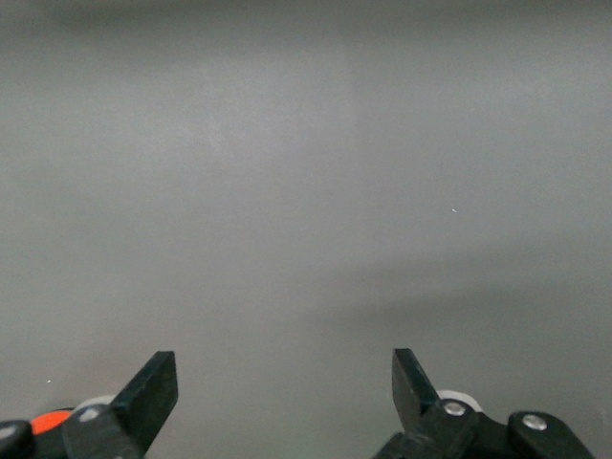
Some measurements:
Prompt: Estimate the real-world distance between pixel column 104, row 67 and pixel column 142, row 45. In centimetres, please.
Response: They're about 6.4 centimetres apart.

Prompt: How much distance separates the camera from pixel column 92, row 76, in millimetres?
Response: Roughly 540 millimetres.

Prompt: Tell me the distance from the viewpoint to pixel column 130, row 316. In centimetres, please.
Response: About 59.5 centimetres from the camera.

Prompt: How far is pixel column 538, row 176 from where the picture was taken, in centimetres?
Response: Maybe 56.4 centimetres.

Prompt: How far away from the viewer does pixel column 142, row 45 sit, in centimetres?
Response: It's 53.4 centimetres away.

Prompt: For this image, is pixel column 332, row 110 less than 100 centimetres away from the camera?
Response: Yes

